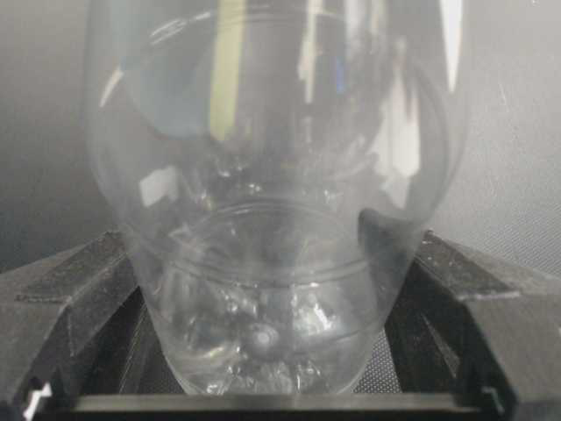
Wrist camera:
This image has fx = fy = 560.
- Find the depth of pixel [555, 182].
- 20 cm
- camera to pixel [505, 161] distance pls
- 21 cm
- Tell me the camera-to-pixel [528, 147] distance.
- 21 cm
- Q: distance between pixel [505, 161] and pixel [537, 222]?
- 3 cm
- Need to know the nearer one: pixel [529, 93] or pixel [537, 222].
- Pixel [537, 222]
